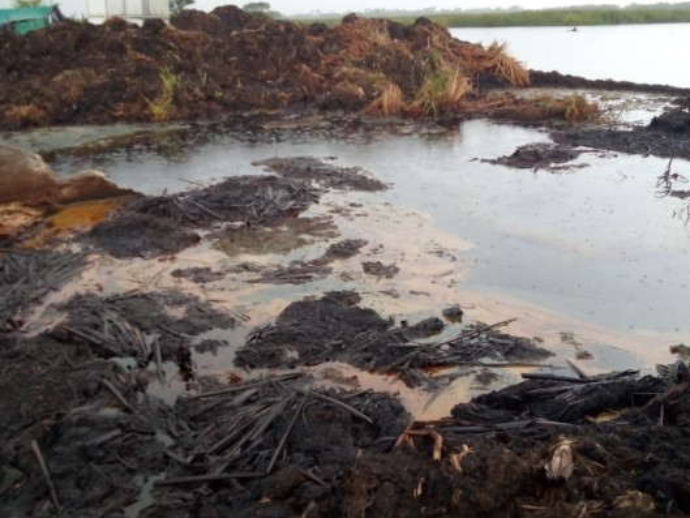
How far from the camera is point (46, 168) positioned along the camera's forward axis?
8.15 m

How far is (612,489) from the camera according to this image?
2.77 meters

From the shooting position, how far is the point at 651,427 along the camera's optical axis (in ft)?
11.3

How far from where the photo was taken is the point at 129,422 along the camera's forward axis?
12.8 ft

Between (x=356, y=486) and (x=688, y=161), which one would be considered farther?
(x=688, y=161)

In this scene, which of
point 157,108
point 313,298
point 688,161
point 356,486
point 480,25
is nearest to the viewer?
point 356,486

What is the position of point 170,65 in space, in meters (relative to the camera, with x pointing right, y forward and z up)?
(-4.51, 17.03, 4.97)

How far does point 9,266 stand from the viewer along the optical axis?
20.0 ft

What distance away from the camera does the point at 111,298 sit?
554 centimetres

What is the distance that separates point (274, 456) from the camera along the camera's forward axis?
3503 millimetres

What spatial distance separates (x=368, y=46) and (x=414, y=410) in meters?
16.8

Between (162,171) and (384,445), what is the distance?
800 centimetres

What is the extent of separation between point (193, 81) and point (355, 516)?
15606mm

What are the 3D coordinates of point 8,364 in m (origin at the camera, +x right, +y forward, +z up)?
(-2.24, 4.38, -0.70)

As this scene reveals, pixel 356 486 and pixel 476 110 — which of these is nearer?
pixel 356 486

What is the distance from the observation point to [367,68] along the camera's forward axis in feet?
60.5

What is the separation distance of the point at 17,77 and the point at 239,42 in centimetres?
584

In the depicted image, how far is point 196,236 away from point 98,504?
4.17 metres

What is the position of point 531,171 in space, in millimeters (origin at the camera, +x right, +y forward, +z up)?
(2916, 10365, 1366)

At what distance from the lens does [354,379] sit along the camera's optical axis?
14.8 ft

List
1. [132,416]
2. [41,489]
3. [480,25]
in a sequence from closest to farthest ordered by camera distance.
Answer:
[41,489]
[132,416]
[480,25]

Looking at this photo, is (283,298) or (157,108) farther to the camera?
(157,108)

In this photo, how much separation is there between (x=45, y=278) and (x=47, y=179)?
104 inches
